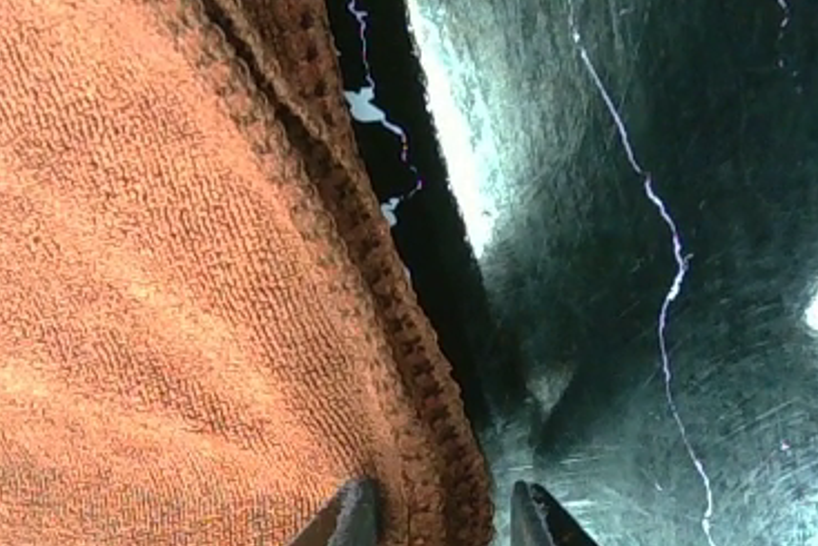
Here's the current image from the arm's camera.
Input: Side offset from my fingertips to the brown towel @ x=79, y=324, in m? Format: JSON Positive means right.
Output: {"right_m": -0.064}
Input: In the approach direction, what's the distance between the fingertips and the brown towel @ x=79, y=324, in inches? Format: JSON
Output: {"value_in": 1.1}
